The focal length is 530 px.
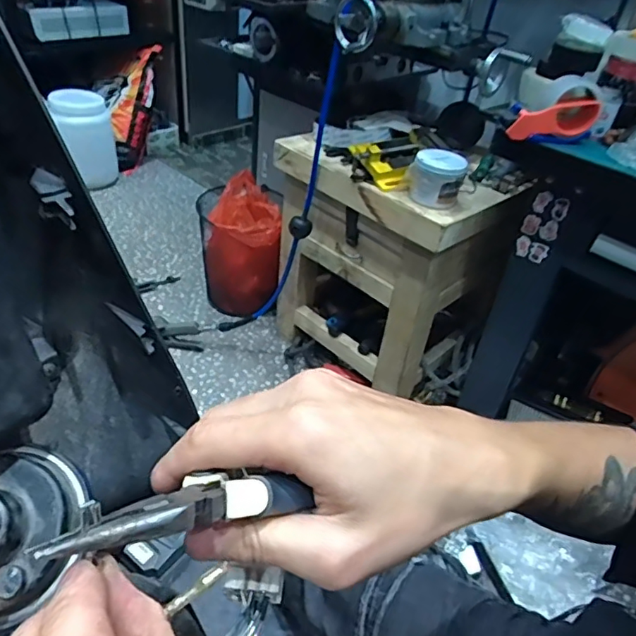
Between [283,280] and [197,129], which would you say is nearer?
[283,280]

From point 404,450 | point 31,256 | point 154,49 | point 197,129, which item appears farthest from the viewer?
point 197,129

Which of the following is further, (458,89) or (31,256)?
(458,89)

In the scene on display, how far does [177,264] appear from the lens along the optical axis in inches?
70.12

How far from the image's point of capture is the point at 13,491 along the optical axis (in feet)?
0.779

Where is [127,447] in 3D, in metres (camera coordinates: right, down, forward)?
(-0.120, 0.081, 0.335)

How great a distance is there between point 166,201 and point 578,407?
5.145ft

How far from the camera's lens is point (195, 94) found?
214.9cm

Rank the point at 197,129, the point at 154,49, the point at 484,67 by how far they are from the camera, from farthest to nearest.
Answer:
the point at 197,129 → the point at 154,49 → the point at 484,67

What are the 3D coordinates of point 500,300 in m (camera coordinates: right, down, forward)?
(0.420, -0.040, 1.225)

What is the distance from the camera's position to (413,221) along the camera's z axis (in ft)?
3.440

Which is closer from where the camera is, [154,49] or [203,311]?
[203,311]

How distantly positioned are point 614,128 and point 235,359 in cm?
105.4

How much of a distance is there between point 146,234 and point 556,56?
1355 millimetres

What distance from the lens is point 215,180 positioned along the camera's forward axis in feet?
7.266

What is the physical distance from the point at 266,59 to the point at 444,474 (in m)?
1.271

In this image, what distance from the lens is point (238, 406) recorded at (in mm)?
246

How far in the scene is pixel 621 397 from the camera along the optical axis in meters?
1.323

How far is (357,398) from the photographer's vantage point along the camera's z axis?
9.28 inches

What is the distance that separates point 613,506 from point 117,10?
205.3 cm

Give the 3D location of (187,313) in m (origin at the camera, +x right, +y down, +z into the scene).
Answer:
(-0.394, -0.014, 1.603)

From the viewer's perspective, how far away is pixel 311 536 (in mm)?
211

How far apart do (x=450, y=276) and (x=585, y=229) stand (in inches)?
12.10
